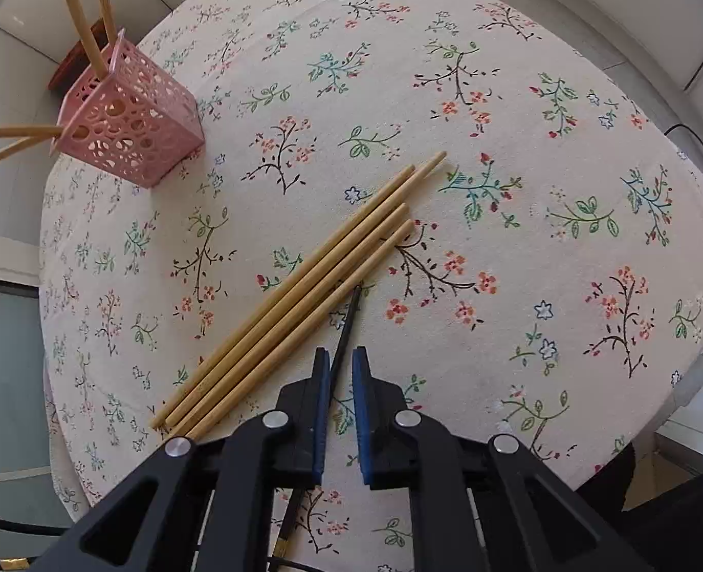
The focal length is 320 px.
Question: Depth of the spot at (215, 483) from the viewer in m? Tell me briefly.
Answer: Roughly 0.062 m from the viewpoint.

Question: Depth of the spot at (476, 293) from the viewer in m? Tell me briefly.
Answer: Roughly 0.140 m from the viewpoint.

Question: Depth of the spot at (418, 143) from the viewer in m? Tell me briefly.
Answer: Roughly 0.157 m from the viewpoint.

